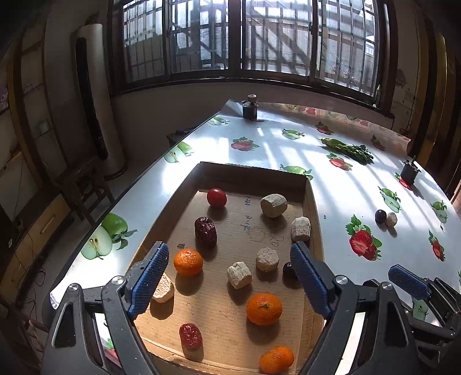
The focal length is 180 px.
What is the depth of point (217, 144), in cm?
46.7
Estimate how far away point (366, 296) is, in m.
0.054
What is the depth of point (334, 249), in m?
0.220
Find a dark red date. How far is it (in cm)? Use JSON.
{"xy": [189, 332], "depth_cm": 13.0}
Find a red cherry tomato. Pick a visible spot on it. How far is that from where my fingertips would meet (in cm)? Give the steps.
Where the fingertips would meet: pixel (229, 240), depth ≈ 13.1 cm
Red cherry tomato: pixel (216, 198), depth ≈ 26.9 cm
Forward = object depth − fingertip depth = 26.9 − 13.1 = 13.8 cm
Right of the fingertips ≈ -2.0 cm
Down from the fingertips ≈ -2.9 cm
Distance = √(forward² + right² + down²) = √(13.8² + (-2.0)² + (-2.9)²) = 14.2 cm
